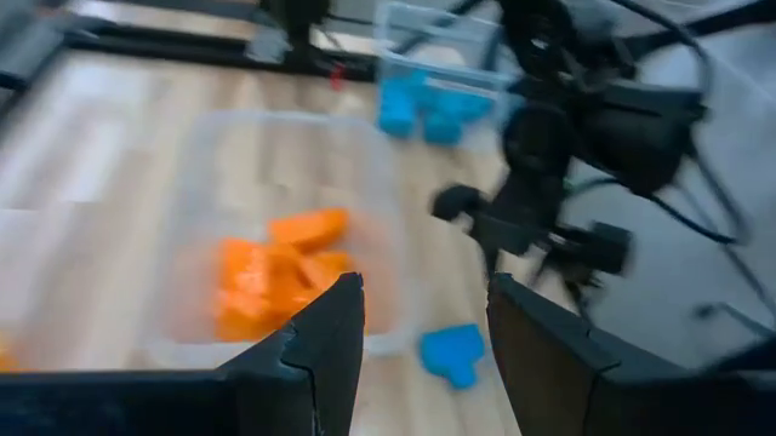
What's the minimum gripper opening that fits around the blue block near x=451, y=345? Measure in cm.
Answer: 6.4 centimetres
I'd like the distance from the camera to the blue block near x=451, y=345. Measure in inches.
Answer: 16.2 inches
